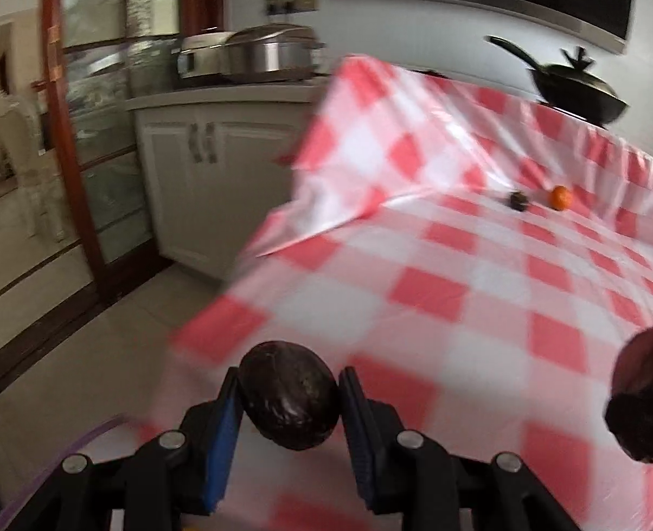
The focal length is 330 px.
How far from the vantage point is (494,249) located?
31.4 centimetres

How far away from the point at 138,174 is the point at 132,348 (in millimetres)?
767

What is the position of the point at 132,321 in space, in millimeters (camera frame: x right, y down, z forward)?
(-762, 210, 1143)

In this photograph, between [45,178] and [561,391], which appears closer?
[561,391]

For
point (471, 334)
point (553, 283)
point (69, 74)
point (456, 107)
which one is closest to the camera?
point (471, 334)

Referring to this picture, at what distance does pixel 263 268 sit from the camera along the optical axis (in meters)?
0.252

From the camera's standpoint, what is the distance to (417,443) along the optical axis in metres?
0.071

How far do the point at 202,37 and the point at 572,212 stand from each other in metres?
1.254

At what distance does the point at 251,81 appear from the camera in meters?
0.907

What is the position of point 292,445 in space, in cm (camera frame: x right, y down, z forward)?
(-1.0, 5.7, 9.5)

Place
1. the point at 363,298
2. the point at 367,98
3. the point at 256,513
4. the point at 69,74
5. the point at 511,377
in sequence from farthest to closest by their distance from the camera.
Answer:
the point at 69,74, the point at 367,98, the point at 363,298, the point at 511,377, the point at 256,513

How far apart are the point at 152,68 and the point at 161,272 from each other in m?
0.963

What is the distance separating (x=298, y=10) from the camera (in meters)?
1.068

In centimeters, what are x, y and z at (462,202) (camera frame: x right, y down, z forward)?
(18.6, -8.8, 42.3)

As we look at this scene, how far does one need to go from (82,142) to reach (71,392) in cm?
93.7

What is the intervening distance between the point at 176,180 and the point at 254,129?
1.392ft

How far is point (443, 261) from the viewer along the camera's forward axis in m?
0.284

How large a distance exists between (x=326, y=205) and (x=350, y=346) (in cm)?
14.4

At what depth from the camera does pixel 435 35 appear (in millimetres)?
928

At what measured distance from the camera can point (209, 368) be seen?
16.9 cm

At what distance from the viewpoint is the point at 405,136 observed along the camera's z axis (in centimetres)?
38.1

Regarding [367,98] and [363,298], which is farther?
[367,98]

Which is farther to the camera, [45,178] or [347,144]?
[45,178]
